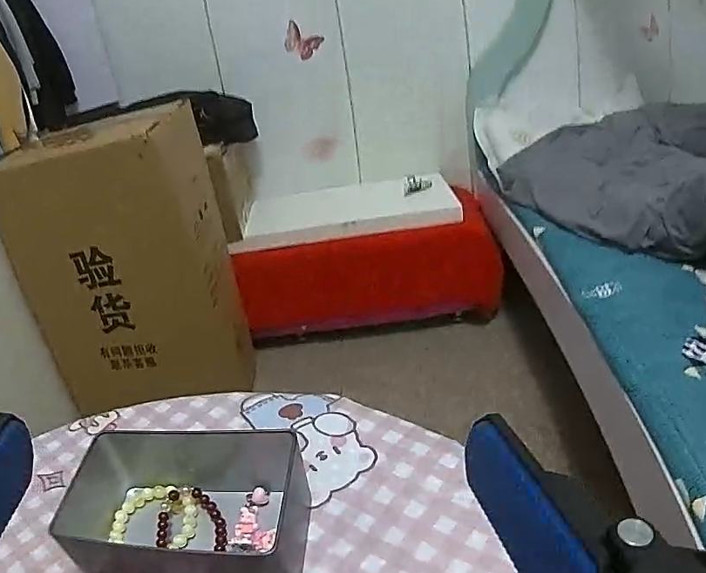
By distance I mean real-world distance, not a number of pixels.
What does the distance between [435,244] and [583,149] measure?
0.50 meters

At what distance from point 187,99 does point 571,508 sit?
1352 mm

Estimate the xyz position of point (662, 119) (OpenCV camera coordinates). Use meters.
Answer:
(0.910, -0.451, 1.306)

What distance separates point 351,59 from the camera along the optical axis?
156.2 cm

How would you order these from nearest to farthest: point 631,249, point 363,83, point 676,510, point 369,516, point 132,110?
point 369,516 < point 676,510 < point 631,249 < point 132,110 < point 363,83

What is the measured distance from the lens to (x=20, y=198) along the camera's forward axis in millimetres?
980

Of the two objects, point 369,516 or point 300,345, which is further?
point 300,345

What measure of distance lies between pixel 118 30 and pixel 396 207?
3.357 ft

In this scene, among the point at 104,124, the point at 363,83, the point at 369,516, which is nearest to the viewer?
the point at 369,516

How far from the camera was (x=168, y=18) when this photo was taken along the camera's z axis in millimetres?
1442

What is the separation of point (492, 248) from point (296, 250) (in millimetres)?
557

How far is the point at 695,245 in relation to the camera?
3.210 feet

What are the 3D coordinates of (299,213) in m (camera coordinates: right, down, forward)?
(-0.159, -0.219, 1.611)

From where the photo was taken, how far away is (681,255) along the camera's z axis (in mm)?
1019

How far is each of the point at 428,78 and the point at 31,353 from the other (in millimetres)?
1392

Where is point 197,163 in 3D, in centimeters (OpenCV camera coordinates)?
(-36.5, -29.5, 122.4)

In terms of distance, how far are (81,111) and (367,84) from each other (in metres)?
0.91

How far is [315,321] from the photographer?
160.0cm

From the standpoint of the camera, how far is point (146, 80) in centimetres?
153.1

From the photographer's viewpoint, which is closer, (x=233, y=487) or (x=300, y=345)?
(x=233, y=487)

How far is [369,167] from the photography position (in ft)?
5.71

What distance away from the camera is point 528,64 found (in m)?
1.57

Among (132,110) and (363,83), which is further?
(363,83)
